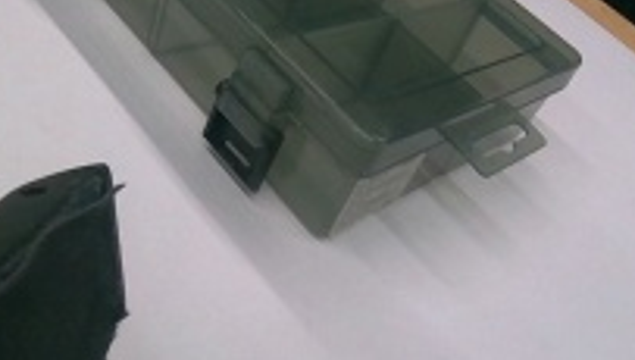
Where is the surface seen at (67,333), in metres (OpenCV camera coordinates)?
(-0.026, 0.016, 0.075)

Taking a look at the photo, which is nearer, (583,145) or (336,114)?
(336,114)

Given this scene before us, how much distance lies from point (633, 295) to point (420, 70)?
4.58 inches

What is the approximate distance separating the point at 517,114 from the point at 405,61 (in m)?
0.04

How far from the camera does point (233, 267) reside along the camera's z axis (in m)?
0.20

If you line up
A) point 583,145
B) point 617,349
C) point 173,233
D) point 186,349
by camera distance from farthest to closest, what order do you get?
1. point 583,145
2. point 617,349
3. point 173,233
4. point 186,349

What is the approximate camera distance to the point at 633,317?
0.788 ft

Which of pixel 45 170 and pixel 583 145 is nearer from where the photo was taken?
pixel 45 170

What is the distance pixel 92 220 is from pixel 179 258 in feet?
0.39

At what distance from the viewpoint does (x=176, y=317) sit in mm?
182

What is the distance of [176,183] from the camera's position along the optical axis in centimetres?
21.2

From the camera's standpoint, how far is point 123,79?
0.777 ft

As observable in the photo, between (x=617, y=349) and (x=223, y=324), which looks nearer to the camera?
(x=223, y=324)

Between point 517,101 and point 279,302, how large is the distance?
0.360 feet

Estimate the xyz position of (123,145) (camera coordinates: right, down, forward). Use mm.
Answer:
(-60, -11, 216)

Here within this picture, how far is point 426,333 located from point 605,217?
4.61 inches

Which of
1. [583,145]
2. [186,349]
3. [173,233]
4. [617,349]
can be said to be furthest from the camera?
[583,145]

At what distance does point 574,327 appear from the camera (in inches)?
8.94

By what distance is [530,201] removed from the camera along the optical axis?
268mm

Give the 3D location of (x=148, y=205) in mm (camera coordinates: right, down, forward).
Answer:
(-49, 7, 203)

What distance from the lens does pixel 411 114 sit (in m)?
0.20

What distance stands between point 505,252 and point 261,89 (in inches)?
4.25

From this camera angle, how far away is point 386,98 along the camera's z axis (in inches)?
7.76
